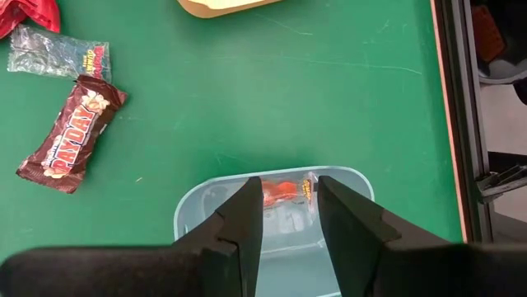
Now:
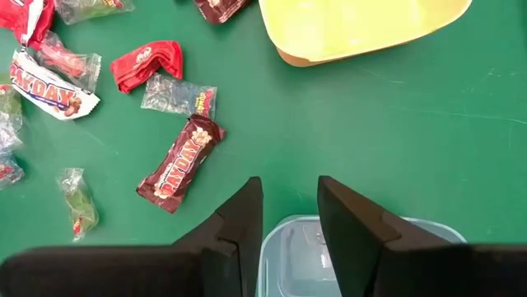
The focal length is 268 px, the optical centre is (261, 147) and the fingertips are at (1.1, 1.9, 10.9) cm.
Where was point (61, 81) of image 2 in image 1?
out of view
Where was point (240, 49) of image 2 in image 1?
out of view
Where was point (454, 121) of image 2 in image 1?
[357, 72]
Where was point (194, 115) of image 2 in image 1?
[82, 77]
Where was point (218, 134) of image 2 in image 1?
[118, 98]
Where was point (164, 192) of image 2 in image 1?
[57, 171]
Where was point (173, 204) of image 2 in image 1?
[73, 183]
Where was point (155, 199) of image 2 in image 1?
[46, 180]
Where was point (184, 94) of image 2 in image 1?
[67, 52]
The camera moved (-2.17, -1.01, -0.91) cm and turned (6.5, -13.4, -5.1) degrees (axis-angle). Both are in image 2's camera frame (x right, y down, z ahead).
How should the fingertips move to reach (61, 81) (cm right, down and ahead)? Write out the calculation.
In image 1: out of view, so can't triangulate
Estimated depth ≈ 25.6 cm
Right of the camera ≈ -19.4 cm
Down from the camera ≈ -6.4 cm
Offset = (right, down, depth) − fingertips = (-19.4, -6.4, 25.6) − (1.1, 1.9, 10.9) = (-20.5, -8.3, 14.7) cm
Between the fingers? no
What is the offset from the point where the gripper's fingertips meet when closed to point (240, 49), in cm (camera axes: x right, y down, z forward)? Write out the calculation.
In image 1: out of view, so can't triangulate
Estimated depth ≈ 26.6 cm
Right of the camera = (x − centre x) × depth / focal length = (240 − 261) × 26.6 / 268 = -2.1 cm
Down from the camera = (y − centre y) × depth / focal length = (49 − 147) × 26.6 / 268 = -9.7 cm
Offset = (right, down, depth) − fingertips = (-2.1, -9.7, 26.6) − (1.1, 1.9, 10.9) = (-3.2, -11.6, 15.7) cm
Between the fingers? no
